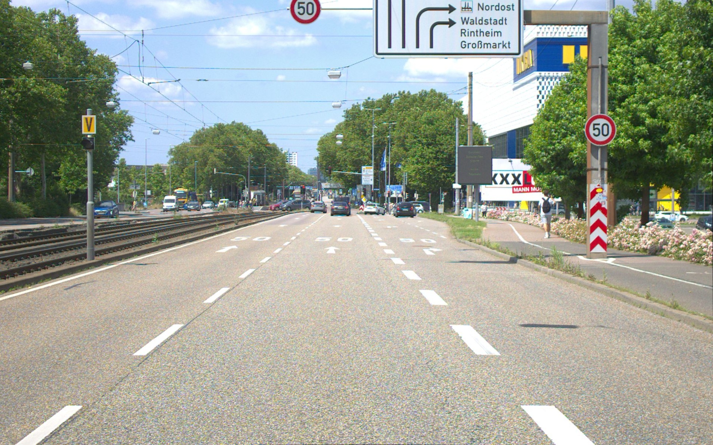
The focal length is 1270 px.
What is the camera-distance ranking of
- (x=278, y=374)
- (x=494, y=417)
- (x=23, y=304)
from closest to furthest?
(x=494, y=417)
(x=278, y=374)
(x=23, y=304)

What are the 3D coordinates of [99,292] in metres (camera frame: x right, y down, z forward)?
(-4.08, 1.19, 20.39)

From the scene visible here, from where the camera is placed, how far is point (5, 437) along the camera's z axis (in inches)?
325

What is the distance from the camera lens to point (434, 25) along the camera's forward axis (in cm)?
2961

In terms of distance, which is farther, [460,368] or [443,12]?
[443,12]

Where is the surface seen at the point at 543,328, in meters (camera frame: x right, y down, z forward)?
(2.32, 1.35, 15.61)

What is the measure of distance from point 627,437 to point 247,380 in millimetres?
3529

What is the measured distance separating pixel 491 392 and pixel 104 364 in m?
3.71

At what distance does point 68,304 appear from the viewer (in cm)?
1839

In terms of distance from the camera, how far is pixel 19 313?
16.9 metres

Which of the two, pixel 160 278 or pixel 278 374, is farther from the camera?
pixel 160 278

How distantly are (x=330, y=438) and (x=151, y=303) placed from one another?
1028 centimetres

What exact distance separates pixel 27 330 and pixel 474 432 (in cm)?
758

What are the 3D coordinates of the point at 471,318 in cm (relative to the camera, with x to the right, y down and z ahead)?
(155, 132, 1673)

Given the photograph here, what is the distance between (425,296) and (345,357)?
25.1 feet

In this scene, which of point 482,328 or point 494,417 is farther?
point 482,328

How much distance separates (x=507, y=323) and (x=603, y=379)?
4980 mm

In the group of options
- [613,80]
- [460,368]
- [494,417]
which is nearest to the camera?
[494,417]

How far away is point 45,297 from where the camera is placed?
19.4 meters

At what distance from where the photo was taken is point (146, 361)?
39.1ft

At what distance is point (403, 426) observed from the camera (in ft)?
28.6

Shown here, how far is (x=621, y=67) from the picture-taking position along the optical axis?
3849 cm

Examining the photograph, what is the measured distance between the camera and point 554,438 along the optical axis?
27.5ft
